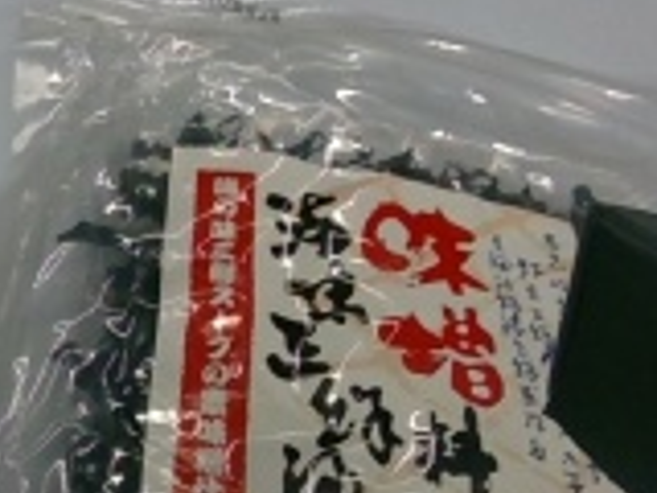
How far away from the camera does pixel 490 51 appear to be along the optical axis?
28.5 centimetres

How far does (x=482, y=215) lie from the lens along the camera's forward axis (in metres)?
0.22

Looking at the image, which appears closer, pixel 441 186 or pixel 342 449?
pixel 342 449

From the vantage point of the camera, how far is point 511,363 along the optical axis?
19.9cm

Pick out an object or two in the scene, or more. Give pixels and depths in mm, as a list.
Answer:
- bag (281, 474): 165 mm

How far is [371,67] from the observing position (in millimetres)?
251

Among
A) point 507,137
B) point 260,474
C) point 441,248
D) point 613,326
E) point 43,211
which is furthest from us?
point 507,137

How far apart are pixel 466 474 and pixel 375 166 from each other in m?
0.08

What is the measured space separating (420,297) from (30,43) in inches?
4.45

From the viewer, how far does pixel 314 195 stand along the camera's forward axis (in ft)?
0.67

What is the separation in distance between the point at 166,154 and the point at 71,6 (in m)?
0.06

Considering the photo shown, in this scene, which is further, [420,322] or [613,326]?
[420,322]

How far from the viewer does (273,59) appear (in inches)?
9.22

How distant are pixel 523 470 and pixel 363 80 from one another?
0.361ft

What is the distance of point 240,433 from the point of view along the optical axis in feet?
0.55

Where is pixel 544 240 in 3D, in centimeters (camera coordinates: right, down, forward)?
(4.9, -0.1, 22.6)

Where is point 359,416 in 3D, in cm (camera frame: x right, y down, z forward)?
(0.5, 3.3, 17.7)

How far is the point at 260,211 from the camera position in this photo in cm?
19.7
